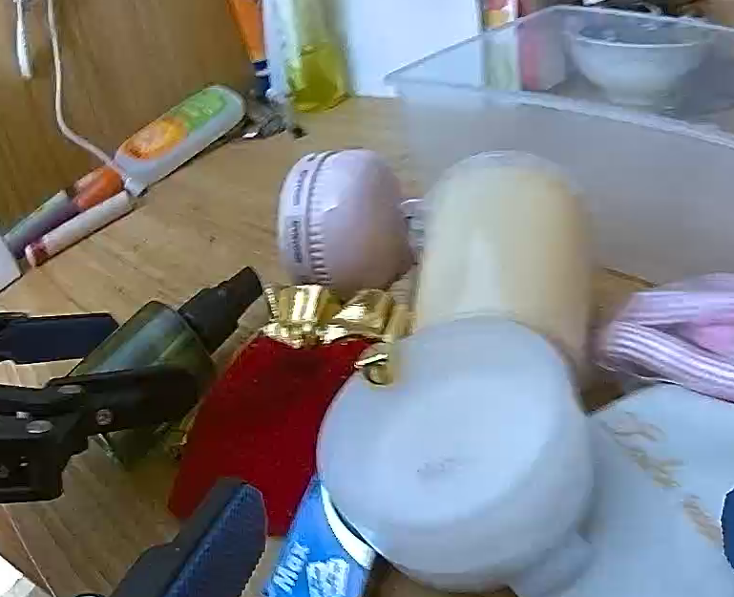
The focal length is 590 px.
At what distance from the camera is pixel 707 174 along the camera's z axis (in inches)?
6.72

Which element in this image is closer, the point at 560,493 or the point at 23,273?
the point at 560,493

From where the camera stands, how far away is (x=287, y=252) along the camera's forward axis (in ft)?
0.743

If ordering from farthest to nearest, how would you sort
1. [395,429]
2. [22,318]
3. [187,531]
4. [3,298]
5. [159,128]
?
[159,128]
[3,298]
[22,318]
[395,429]
[187,531]

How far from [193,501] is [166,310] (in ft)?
0.239

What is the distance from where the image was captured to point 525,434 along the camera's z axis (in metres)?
0.121

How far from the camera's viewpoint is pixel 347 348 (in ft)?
0.645

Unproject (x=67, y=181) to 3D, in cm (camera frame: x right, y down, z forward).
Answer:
(-24.0, -9.2, 41.8)

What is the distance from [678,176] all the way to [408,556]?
0.152 meters

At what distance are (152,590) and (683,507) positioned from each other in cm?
11.1

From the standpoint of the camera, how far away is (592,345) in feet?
0.543

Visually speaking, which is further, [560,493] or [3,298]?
[3,298]

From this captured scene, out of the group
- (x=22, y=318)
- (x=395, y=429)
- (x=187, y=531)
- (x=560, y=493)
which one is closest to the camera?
(x=187, y=531)

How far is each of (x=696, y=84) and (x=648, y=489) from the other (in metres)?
0.273

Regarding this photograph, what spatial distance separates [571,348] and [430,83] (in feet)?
0.454

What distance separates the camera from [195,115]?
1.427 feet

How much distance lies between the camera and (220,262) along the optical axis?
1.012 ft

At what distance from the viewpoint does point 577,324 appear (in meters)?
0.159

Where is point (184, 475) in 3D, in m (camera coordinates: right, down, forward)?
(-0.064, 0.058, 0.189)

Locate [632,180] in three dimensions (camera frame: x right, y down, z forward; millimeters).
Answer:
(95, -44, 197)

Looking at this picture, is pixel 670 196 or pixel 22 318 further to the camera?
pixel 22 318

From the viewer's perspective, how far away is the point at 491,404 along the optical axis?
0.423ft
